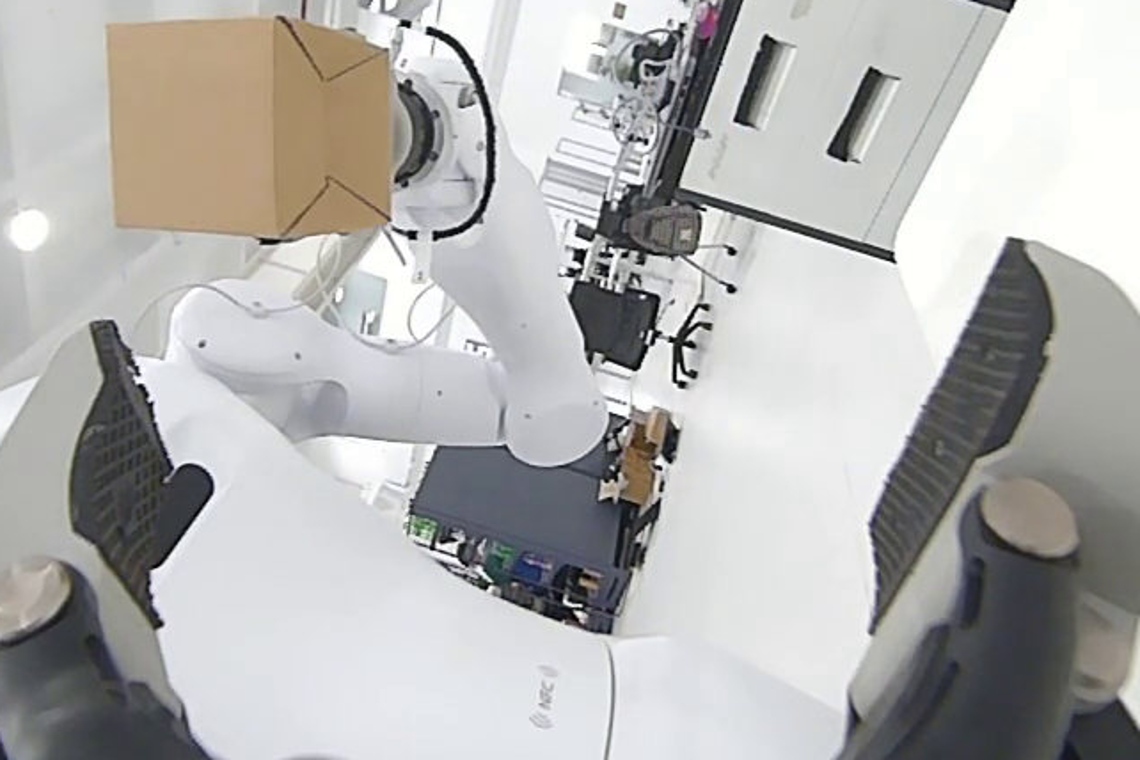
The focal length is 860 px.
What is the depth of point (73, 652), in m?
0.073
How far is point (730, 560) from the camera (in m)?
3.516
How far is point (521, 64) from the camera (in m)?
6.278
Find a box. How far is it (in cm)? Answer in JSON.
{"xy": [238, 126], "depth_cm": 30.4}
